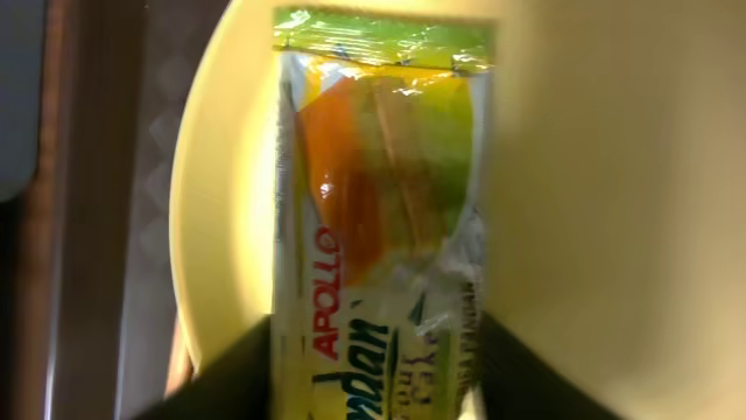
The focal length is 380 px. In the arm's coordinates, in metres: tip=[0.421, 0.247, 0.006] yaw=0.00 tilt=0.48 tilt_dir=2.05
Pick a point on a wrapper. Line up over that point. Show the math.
Wrapper: at (387, 88)
Where the gripper would land: (368, 347)
Gap right in the image: about 0.007 m
Gap up in the image: about 0.059 m
Image right, in the arm's axes = (cos(yaw), sin(yaw)) = (cos(0.00), sin(0.00)) = (1.000, 0.000)
Image up, in the arm's axes = (-sin(yaw), cos(yaw)) = (0.000, 1.000)
Move = gap right * image right + gap up * image up = 0.007 * (1.000, 0.000) + 0.059 * (0.000, 1.000) = (0.007, 0.059) m
New position = tip + move = (0.421, 0.247) + (0.007, 0.059) = (0.428, 0.306) m
Length of the move = sqrt(0.007^2 + 0.059^2) = 0.059 m
Lined up to begin with (within 0.02 m)? 0.059 >= 0.02, so no
